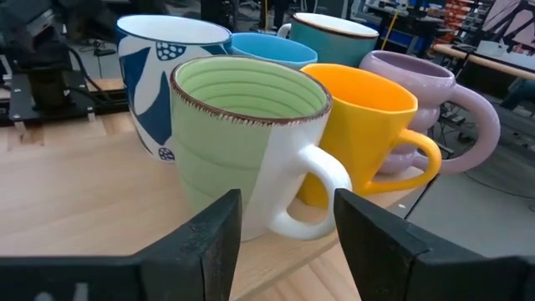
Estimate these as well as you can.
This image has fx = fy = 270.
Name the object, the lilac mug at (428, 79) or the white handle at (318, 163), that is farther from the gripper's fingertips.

the lilac mug

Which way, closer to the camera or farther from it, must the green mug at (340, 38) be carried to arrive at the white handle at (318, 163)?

closer

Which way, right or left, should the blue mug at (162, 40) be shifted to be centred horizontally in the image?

right

